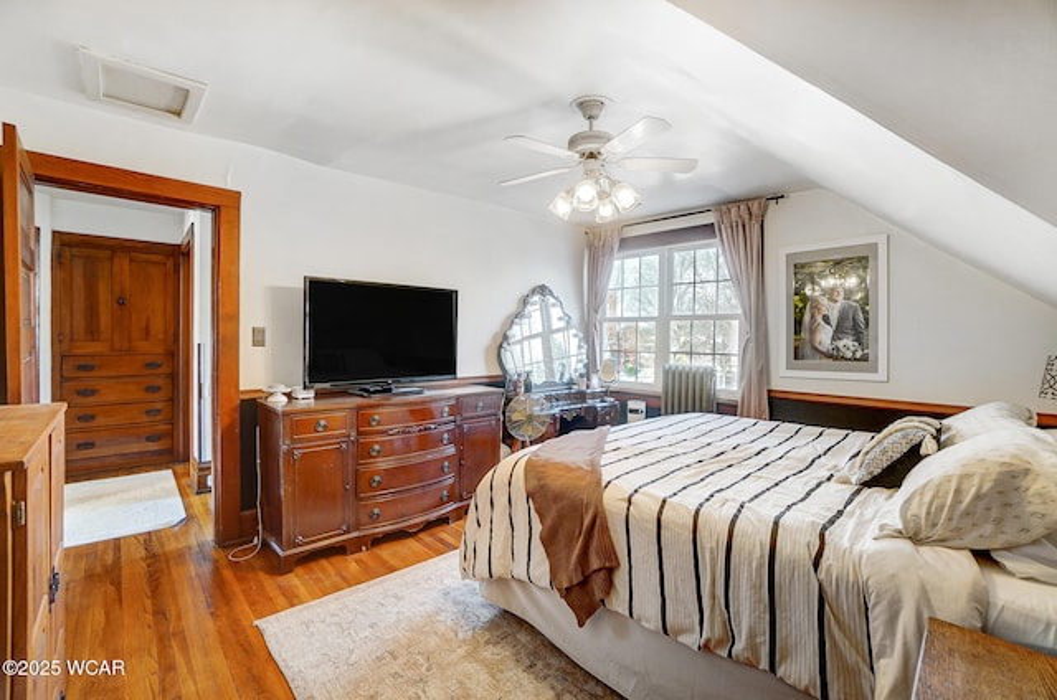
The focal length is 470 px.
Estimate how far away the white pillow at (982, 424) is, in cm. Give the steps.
Edges: (940, 435), (1036, 414)
Real size ≈ 38.3 cm
Apparent size = √((1036 - 940)² + (435 - 414)²) = 98 px
Distance = focal length · real size / apparent size = 470 · 38.3 / 98 = 183.7 cm
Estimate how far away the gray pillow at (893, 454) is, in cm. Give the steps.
Edges: (853, 485), (934, 418)
Real size ≈ 38.8 cm
Apparent size = √((934 - 853)² + (485 - 418)²) = 105 px
Distance = focal length · real size / apparent size = 470 · 38.8 / 105 = 173.7 cm
